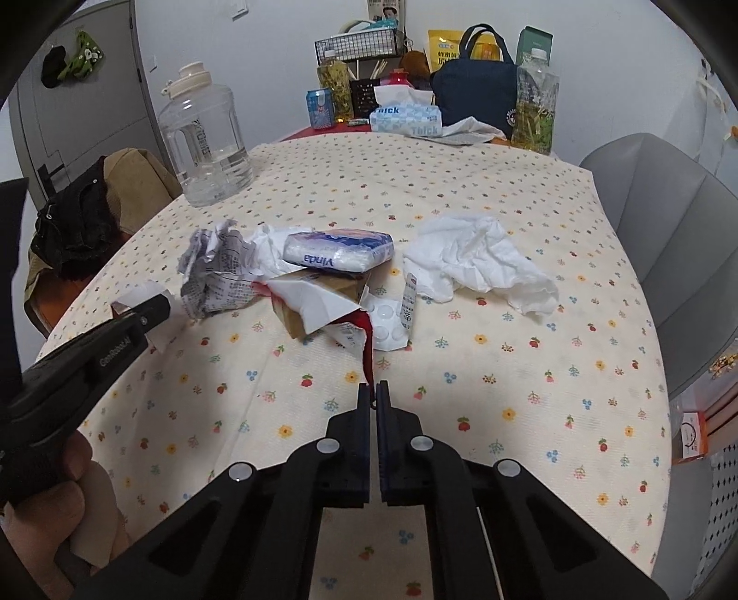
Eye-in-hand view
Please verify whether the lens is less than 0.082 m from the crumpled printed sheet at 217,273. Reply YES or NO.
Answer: NO
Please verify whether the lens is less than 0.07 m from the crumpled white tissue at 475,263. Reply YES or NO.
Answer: NO
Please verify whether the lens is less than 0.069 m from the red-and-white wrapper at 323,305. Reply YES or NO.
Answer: NO
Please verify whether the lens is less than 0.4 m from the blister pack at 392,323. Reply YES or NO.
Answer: YES
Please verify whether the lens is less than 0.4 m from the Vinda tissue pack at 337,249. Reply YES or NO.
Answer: YES
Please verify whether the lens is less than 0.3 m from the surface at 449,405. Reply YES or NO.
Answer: YES
